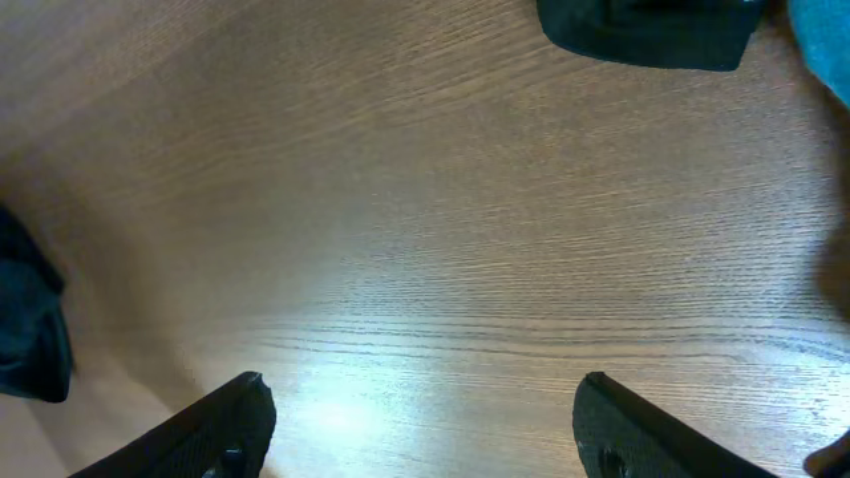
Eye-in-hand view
what's the in-plane offset to the dark fabric at (666, 33) from the tool tip's line
Give it in centimeters.
Answer:
10.6cm to the right, then 7.5cm up.
Would moving the gripper 8cm in its pointing direction leave it still before the dark fabric at (666, 33)? Return a boolean.
Answer:
True
